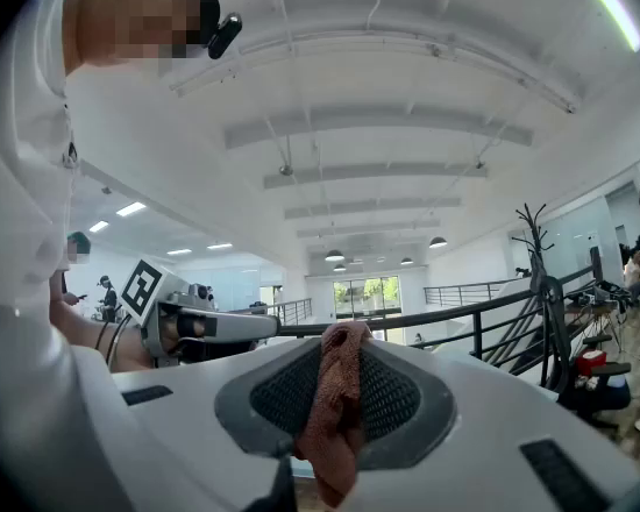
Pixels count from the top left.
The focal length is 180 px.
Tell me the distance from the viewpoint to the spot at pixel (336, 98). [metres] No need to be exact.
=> About 1.9 m
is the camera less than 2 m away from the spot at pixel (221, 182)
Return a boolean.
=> False
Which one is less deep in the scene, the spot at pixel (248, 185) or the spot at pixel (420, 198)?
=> The spot at pixel (248, 185)
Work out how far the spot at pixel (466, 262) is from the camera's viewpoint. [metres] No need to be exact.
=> About 4.8 m
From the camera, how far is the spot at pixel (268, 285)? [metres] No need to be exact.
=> About 6.0 m
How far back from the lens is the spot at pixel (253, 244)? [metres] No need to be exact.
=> About 3.7 m
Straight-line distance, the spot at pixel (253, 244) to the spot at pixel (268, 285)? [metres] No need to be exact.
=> About 2.7 m
